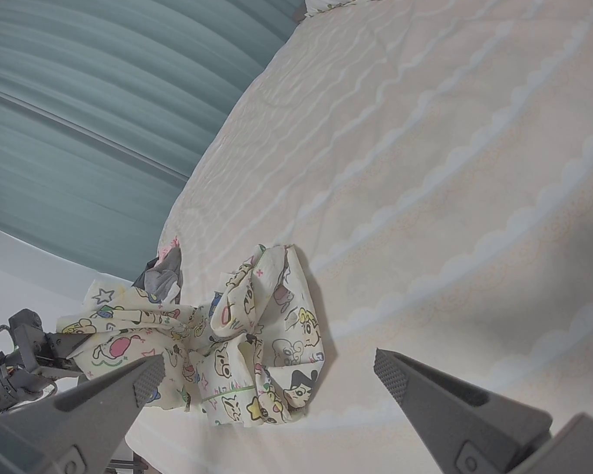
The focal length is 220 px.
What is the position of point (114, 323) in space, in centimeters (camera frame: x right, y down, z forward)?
(-19.7, 9.5, 18.6)

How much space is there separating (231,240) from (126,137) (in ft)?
4.79

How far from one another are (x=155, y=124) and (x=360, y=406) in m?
1.71

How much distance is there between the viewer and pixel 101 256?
1810 millimetres

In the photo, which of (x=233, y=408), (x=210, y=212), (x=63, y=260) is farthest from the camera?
(x=63, y=260)

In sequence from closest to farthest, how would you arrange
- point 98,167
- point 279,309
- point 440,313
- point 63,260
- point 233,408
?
point 440,313 < point 233,408 < point 279,309 < point 98,167 < point 63,260

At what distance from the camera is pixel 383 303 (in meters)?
0.18

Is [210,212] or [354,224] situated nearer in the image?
[354,224]

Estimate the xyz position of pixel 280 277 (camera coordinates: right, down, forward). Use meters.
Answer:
(-0.018, 0.047, 0.256)

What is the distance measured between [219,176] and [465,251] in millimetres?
736

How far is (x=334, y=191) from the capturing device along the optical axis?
27.2 centimetres

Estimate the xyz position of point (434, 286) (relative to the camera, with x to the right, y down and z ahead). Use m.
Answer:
(0.104, 0.035, 0.154)

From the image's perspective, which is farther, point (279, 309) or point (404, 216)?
point (279, 309)

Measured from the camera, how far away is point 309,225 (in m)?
0.28

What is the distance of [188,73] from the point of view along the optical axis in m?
1.08

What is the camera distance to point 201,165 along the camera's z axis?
112.9 centimetres

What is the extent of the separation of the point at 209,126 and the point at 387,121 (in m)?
1.45

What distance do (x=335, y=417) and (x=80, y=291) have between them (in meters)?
2.79

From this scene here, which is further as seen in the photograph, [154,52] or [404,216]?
[154,52]

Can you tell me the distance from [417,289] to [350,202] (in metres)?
0.12

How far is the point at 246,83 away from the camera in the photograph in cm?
123.7

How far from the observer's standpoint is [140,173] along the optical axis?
1404mm

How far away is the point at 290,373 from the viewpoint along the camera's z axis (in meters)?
0.18
